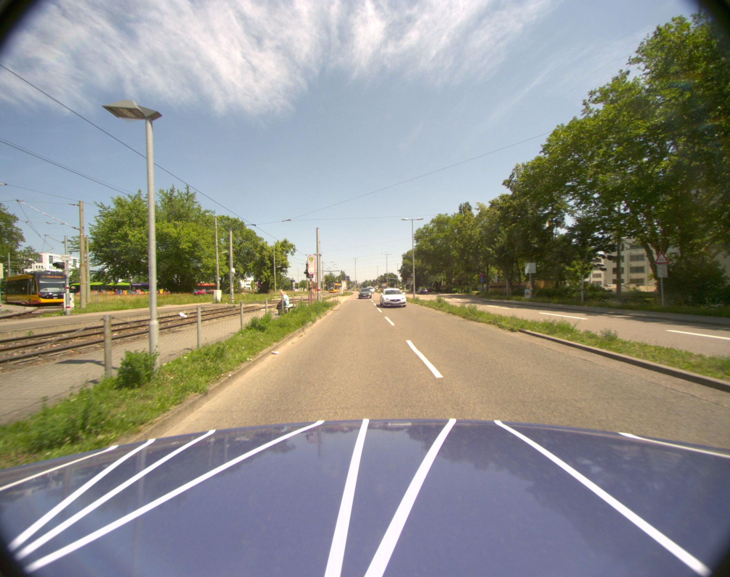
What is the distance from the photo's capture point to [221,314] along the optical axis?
16678 mm

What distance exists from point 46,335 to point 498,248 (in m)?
35.2

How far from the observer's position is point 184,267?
44907 millimetres

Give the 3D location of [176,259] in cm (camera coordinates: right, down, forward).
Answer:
(-3238, -549, 4371)

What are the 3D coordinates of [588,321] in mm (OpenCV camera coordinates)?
(9379, 1278, 10831)

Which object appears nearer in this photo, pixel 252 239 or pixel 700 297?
pixel 700 297

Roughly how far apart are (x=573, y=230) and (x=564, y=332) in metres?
16.3

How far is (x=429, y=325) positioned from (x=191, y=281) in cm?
5354

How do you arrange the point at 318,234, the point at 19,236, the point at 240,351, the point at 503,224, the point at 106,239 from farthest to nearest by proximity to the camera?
1. the point at 19,236
2. the point at 106,239
3. the point at 503,224
4. the point at 318,234
5. the point at 240,351

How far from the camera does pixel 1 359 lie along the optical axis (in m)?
6.51

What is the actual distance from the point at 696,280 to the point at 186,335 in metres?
27.0

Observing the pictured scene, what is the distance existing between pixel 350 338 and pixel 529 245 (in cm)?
2869

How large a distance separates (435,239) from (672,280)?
44239 millimetres

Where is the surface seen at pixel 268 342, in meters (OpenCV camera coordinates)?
(-2.68, 1.40, 7.04)

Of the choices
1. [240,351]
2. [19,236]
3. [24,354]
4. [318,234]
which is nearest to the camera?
[240,351]

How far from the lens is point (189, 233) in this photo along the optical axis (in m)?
43.8

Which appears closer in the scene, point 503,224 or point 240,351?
point 240,351

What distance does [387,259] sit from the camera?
55.3 m

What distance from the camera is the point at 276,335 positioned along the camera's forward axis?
304 inches

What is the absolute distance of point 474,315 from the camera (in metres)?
11.5

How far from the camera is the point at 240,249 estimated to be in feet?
184

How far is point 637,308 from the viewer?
49.0ft

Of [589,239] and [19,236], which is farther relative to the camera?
[19,236]
